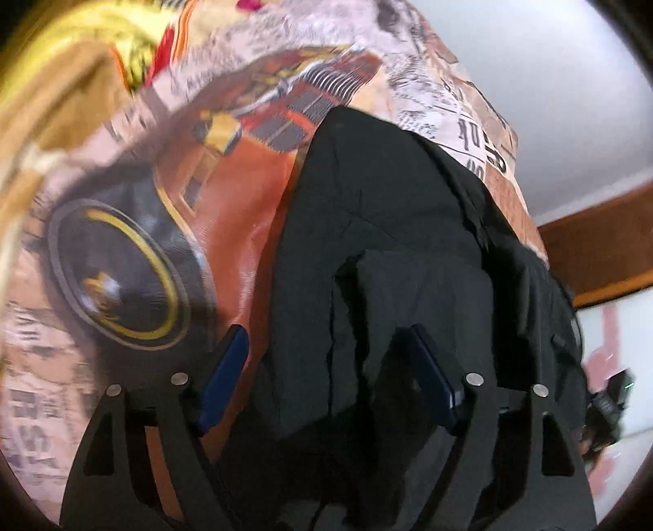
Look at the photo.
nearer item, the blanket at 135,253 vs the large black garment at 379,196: The blanket
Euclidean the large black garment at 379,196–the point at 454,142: 0.166 metres
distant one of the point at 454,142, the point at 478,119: The point at 478,119
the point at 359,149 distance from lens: 0.157 metres
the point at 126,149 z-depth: 0.112 metres
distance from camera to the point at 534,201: 1.511 metres
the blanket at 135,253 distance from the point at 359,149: 0.152 metres
